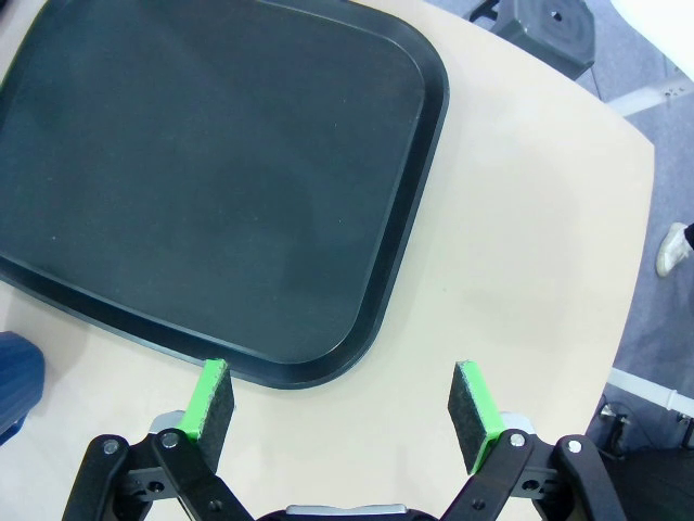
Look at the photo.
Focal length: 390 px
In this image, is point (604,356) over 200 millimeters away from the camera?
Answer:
yes
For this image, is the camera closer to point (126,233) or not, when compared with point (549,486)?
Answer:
no
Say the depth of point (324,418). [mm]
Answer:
262 millimeters
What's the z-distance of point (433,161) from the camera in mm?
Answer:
265 millimeters
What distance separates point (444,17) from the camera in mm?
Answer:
261 millimeters
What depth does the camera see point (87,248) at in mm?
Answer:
229 millimeters
